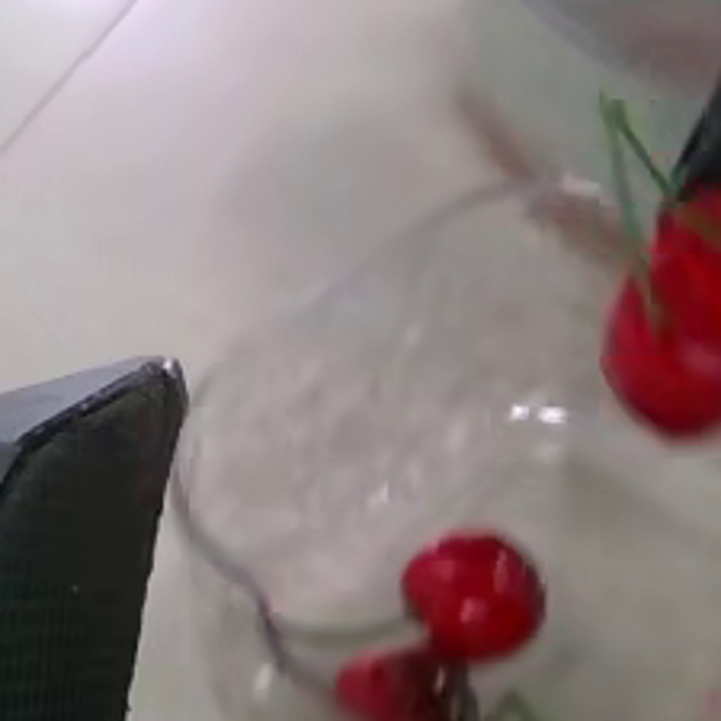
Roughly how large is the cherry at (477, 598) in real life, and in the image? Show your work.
Physical size ≈ 2.9 cm
Opposite edges: (440, 539), (510, 651)
Apparent size = √((510 - 440)² + (651 - 539)²) = 132 px
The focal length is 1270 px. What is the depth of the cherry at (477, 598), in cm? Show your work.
Depth = focal length × physical size / apparent size = 1270 × 2.9 / 132 = 27.9 cm
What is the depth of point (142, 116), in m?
0.461
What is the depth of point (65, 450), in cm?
7.7
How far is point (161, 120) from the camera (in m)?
0.460
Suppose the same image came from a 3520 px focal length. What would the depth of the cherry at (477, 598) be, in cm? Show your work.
Depth = focal length × physical size / apparent size = 3520 × 2.9 / 132 = 77.3 cm
